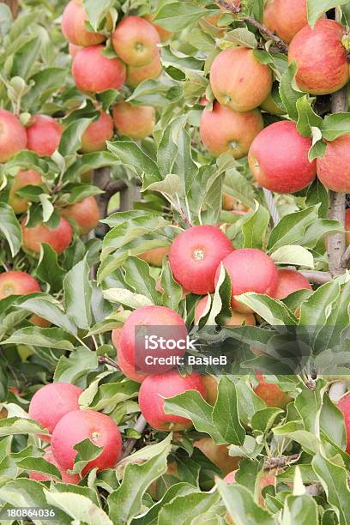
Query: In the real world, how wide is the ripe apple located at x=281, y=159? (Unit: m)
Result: 0.08
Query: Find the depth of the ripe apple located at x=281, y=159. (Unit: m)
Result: 1.35
